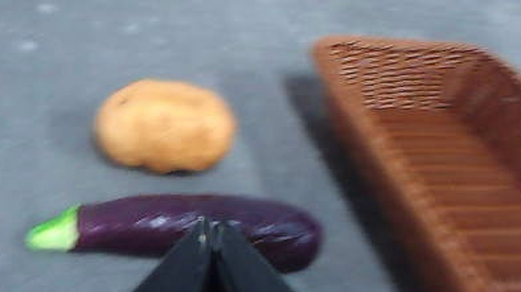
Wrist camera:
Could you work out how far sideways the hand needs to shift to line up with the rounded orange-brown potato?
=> Left by 3.4 cm.
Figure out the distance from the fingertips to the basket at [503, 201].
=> 40.4 cm.
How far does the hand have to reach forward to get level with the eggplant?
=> 18.0 cm.
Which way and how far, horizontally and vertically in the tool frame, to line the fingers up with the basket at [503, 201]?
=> Right by 22.5 cm; down by 15.2 cm.
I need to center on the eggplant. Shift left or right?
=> Left.
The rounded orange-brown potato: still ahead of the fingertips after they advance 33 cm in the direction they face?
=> No.
